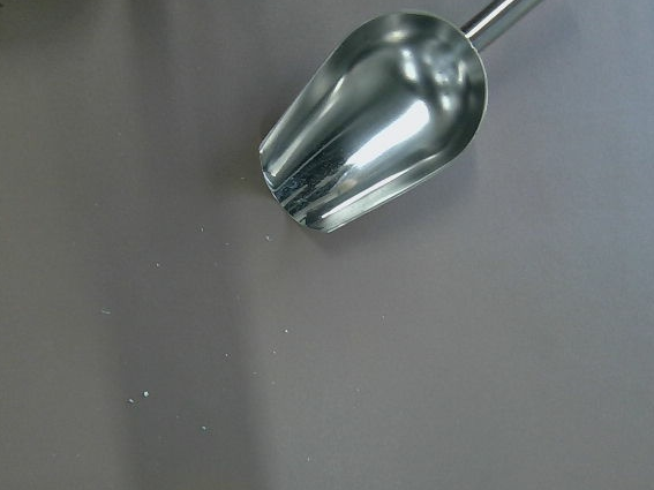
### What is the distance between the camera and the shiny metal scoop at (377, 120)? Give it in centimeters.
32.9

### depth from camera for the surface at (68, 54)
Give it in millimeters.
353

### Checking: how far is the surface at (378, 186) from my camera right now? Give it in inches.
13.0

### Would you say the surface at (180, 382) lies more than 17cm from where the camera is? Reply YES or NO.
YES

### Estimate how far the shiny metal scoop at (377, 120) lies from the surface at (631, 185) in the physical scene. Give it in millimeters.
175

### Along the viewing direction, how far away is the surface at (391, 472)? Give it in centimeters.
35.4

